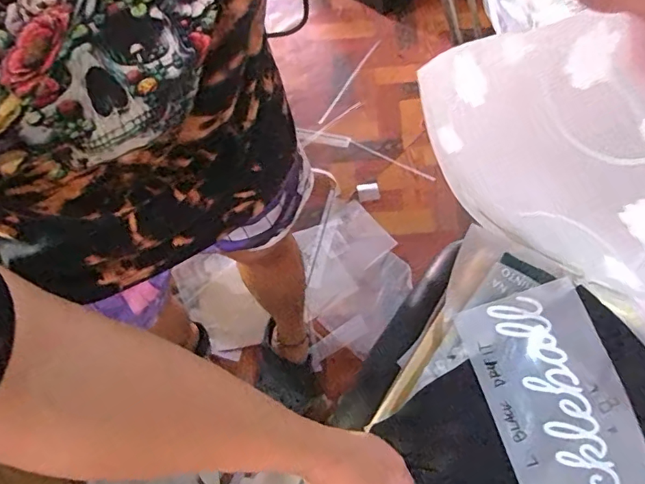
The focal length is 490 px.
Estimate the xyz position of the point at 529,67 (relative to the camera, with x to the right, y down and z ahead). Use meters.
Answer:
(0.203, -0.171, 0.471)

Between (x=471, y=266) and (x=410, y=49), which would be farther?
(x=410, y=49)

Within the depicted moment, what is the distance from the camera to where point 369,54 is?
1.581 meters

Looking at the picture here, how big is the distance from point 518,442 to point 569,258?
0.212 metres

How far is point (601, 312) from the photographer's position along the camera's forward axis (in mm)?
518

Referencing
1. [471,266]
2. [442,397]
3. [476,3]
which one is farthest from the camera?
[476,3]

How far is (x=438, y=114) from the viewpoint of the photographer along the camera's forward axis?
2.001 ft

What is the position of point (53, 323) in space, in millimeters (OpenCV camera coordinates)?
(-147, 46, 285)

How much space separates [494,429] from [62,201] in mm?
434

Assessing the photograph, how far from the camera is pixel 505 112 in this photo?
1.686ft

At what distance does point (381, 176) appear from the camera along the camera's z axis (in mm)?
1372

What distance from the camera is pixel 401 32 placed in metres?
1.579

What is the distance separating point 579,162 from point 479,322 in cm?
19.7

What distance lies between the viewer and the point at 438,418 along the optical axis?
0.504m

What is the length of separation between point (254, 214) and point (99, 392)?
0.353 meters

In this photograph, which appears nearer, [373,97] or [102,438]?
[102,438]

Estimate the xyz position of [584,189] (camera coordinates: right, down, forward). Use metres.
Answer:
(0.259, -0.052, 0.465)

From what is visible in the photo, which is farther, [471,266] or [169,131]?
[471,266]

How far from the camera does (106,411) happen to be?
287 millimetres

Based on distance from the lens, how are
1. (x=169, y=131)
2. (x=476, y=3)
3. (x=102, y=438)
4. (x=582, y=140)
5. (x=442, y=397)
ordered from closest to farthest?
(x=102, y=438) < (x=169, y=131) < (x=582, y=140) < (x=442, y=397) < (x=476, y=3)

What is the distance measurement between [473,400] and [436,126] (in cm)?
33.6

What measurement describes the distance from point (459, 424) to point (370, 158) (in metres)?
1.000

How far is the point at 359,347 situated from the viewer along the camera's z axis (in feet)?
3.802
